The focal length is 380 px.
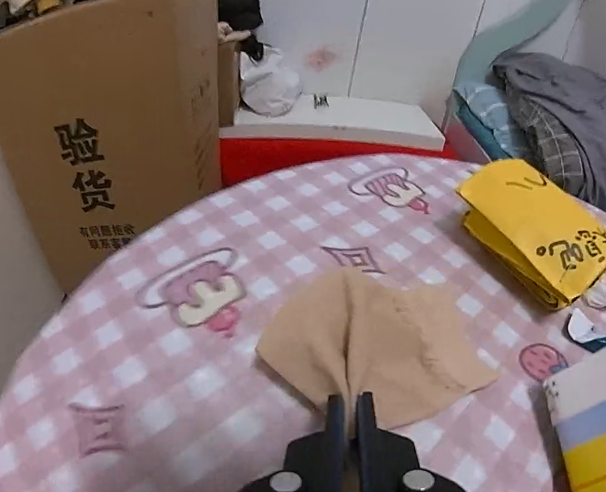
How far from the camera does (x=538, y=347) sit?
158 millimetres

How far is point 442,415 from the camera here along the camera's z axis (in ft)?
0.431

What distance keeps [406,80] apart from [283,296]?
1339 millimetres

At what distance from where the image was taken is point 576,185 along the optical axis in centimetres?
75.9

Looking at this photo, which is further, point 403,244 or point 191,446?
point 403,244

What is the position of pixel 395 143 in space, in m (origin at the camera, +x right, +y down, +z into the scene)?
(0.273, -0.322, 1.117)

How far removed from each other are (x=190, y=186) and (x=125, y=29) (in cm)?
35.5

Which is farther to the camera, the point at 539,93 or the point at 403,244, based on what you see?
the point at 539,93

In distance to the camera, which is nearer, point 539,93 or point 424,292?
point 424,292

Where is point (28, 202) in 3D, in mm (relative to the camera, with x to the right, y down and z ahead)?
(-655, -133, 731)

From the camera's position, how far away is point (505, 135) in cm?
103.6

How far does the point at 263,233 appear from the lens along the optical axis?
0.682 feet

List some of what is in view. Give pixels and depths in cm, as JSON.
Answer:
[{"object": "cardboard box", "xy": [107, 128], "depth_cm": 64.2}, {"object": "pink checked tabletop", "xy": [157, 368], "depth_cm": 14.3}, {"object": "beige cloth", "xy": [374, 349], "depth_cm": 14.4}, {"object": "yellow bag", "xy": [538, 232], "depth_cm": 17.1}]

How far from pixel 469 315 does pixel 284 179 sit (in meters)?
0.145

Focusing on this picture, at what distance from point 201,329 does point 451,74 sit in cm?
142.0

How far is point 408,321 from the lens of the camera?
152mm

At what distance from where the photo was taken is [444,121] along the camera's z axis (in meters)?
1.359

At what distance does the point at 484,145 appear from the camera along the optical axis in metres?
1.084
